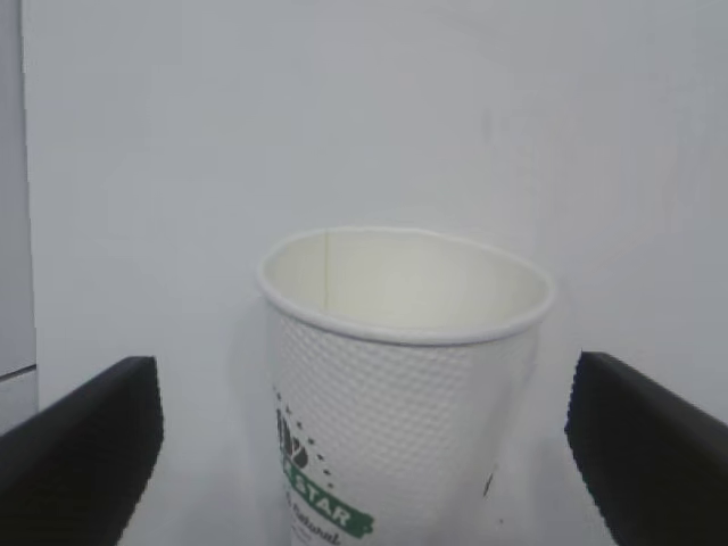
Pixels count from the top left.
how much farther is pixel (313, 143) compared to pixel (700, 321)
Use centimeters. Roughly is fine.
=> Approximately 6 cm.
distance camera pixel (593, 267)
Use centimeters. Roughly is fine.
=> Approximately 23 cm.
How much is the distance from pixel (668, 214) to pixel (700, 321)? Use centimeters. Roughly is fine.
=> Approximately 4 cm.
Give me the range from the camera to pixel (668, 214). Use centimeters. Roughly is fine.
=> Approximately 22 cm.
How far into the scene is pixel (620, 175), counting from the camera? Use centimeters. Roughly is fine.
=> Approximately 22 cm.
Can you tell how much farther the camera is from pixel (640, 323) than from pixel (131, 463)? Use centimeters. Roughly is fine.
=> Approximately 12 cm.
